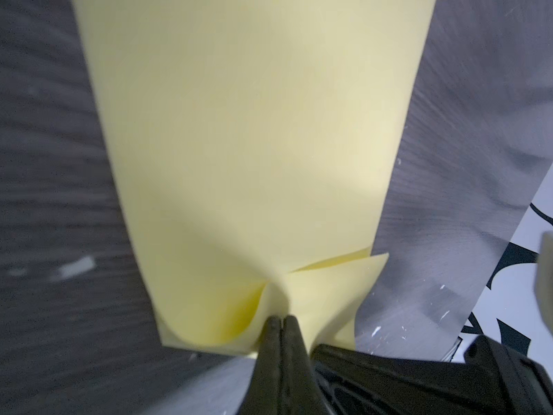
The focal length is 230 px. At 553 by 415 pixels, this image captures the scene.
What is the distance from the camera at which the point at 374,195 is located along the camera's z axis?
0.10 metres

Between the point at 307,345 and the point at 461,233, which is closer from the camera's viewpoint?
the point at 307,345

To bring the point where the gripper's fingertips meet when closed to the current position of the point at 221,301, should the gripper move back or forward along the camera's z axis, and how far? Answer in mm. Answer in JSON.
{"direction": "back", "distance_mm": 21}

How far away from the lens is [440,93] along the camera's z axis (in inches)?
4.17

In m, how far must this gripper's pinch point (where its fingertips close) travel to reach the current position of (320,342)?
0.04

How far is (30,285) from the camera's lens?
0.05 meters

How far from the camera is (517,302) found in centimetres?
49.8

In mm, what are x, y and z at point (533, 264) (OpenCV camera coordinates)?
(538, 112, 486)

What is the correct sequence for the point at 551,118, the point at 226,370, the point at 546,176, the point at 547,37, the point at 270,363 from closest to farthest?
1. the point at 270,363
2. the point at 226,370
3. the point at 547,37
4. the point at 551,118
5. the point at 546,176

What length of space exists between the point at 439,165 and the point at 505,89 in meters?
0.08

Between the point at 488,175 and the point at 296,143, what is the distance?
0.23m

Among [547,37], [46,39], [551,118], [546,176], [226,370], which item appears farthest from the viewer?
[546,176]

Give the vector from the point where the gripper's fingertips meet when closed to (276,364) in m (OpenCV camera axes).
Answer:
(0.001, -0.004, -0.026)

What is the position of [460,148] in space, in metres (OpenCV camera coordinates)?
(0.117, -0.035, 0.146)

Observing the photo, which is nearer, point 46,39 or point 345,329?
point 46,39

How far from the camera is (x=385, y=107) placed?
0.09 meters

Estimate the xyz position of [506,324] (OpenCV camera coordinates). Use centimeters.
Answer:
(49.7, 23.6, 50.7)

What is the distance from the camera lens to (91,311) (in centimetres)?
5.4

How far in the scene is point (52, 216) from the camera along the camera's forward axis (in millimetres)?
43

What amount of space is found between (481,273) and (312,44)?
0.51m

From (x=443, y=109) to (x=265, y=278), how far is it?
0.380 ft

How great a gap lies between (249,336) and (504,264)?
673 mm

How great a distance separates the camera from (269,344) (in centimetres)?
7.7

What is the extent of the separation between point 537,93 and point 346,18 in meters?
0.27

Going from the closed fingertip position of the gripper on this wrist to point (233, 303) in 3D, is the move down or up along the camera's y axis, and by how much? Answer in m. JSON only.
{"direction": "up", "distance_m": 0.018}

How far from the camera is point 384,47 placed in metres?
0.07

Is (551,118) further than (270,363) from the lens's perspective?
Yes
